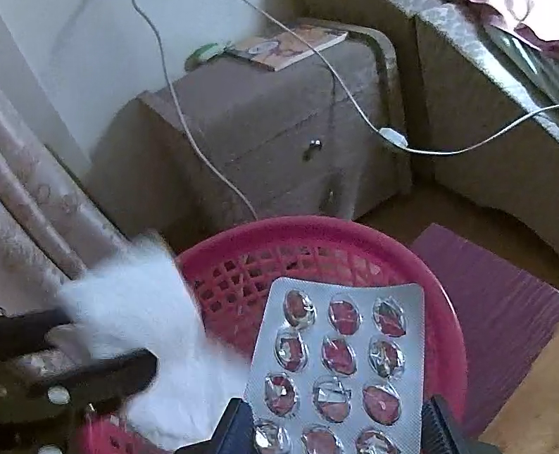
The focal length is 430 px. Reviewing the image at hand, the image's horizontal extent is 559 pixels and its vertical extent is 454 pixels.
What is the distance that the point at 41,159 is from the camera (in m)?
0.631

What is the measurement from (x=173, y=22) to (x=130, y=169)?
37.6 cm

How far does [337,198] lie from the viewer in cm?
94.7

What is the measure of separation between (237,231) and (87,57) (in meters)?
0.821

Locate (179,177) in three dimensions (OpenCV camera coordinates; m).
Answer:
(-0.258, -0.132, 1.108)

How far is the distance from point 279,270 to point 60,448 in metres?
0.199

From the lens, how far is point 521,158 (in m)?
0.719

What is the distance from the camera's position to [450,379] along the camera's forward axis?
0.163 m

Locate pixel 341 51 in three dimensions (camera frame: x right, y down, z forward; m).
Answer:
(0.112, -0.355, 0.813)

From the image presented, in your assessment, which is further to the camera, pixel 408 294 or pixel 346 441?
pixel 408 294

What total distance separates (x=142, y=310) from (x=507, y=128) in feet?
2.270

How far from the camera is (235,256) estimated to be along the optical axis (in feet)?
0.920

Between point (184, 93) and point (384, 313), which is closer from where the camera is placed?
point (384, 313)

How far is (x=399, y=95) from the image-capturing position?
864 millimetres

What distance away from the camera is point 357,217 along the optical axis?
1.016 m

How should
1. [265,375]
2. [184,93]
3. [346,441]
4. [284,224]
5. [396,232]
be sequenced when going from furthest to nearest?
[396,232], [184,93], [284,224], [265,375], [346,441]

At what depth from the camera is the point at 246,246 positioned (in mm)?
278

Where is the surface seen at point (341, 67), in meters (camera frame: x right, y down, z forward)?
(0.111, -0.311, 0.799)

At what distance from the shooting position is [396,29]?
809mm

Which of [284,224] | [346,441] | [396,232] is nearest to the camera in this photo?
[346,441]

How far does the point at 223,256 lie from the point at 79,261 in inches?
21.12

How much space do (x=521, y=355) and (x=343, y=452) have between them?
298 mm

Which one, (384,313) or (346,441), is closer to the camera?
(346,441)
